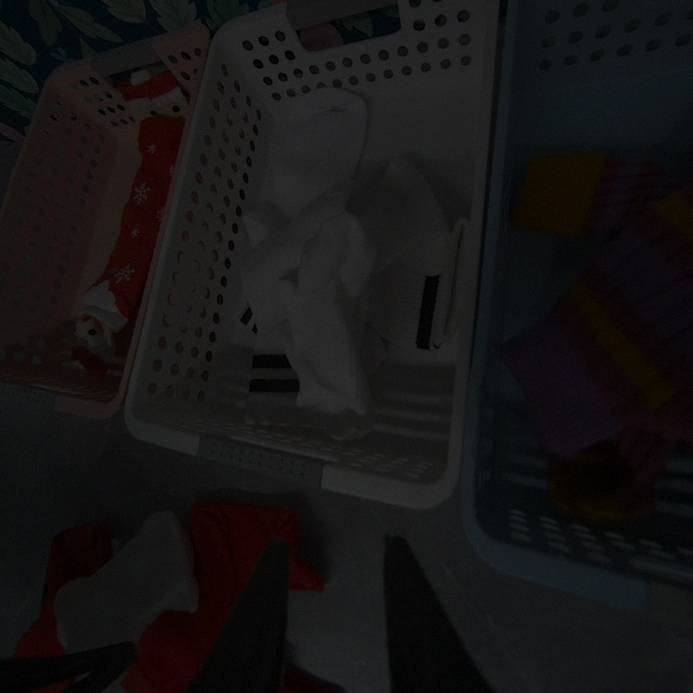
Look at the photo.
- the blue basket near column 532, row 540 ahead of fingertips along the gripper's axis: 51 mm
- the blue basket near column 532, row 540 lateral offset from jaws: 89 mm right
